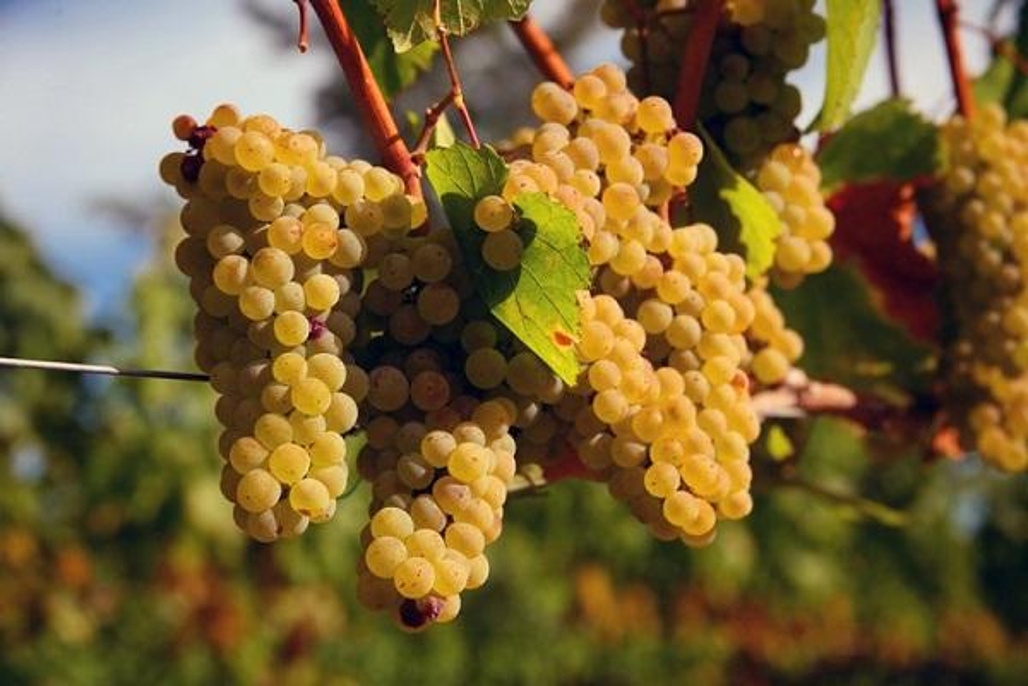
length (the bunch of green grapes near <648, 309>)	15.5 cm
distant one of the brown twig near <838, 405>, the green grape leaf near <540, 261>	the brown twig
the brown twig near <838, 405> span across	1.2 cm
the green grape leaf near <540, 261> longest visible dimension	7.9 cm
